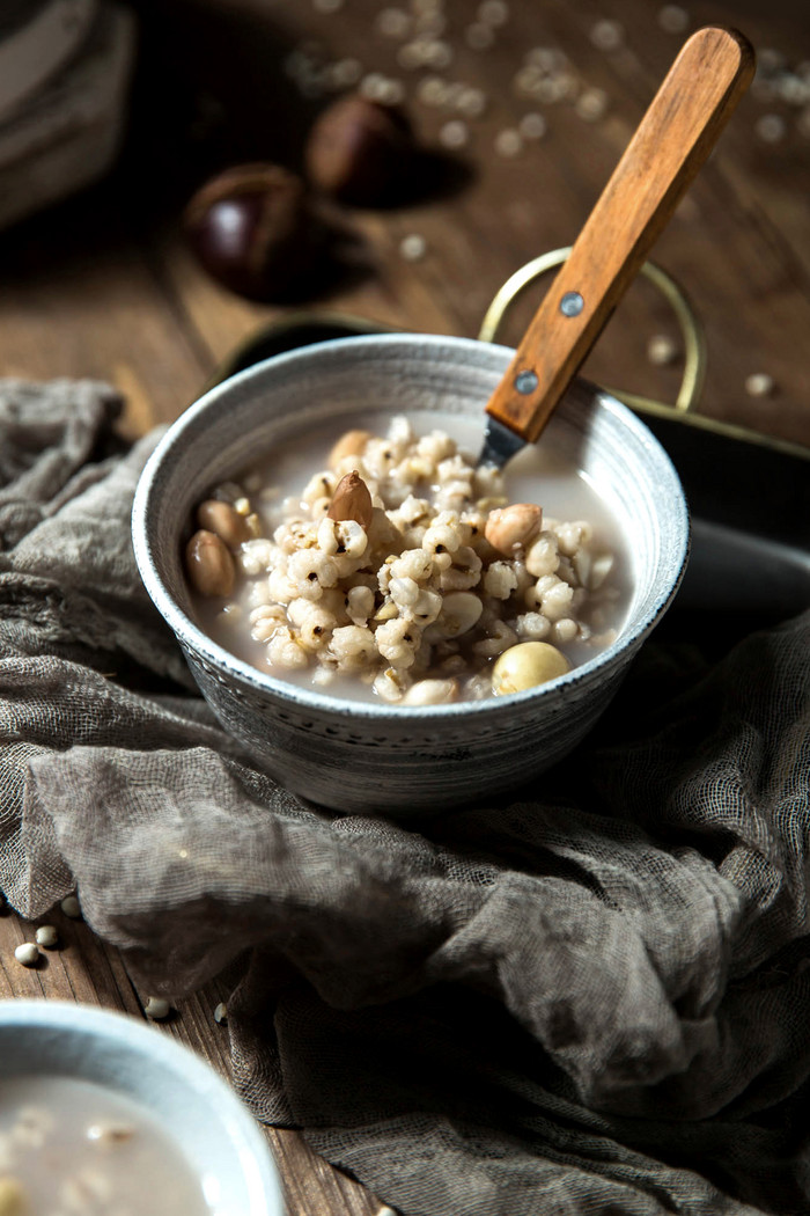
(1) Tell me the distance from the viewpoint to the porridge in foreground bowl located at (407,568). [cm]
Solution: Roughly 38.1 centimetres
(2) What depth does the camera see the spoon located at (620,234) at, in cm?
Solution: Roughly 41.2 centimetres
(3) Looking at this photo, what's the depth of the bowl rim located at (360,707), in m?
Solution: Roughly 0.365 metres
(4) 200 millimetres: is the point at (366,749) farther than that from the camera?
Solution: Yes
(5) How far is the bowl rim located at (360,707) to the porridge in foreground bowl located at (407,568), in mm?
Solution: Roughly 32 millimetres
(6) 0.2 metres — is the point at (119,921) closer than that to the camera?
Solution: No
